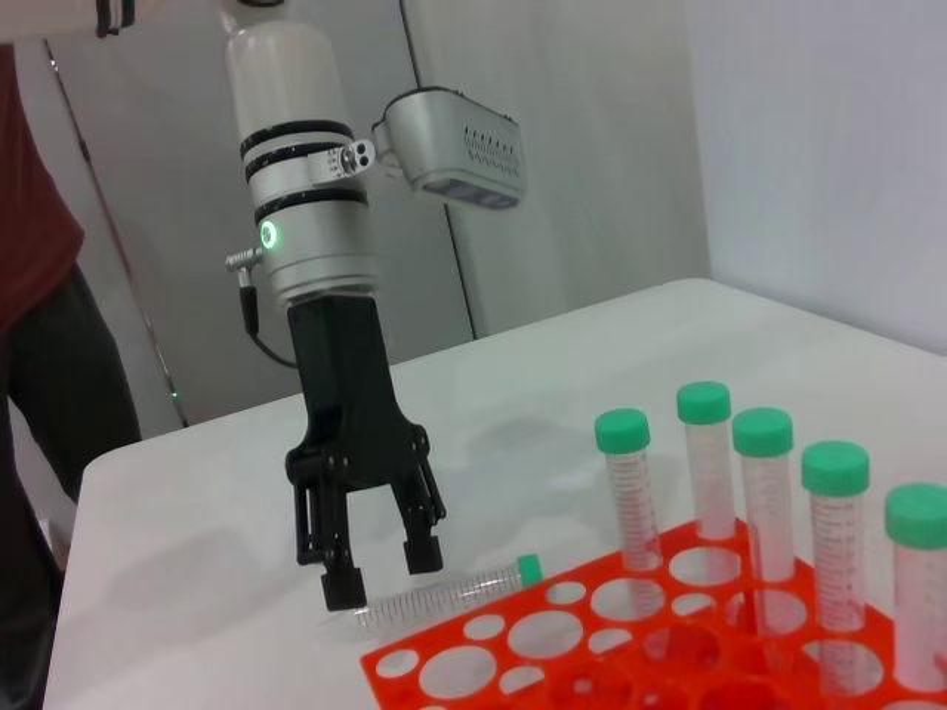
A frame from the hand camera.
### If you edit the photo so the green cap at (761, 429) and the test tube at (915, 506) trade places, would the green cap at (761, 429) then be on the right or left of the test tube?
right

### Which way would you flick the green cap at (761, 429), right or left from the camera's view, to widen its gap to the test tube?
left

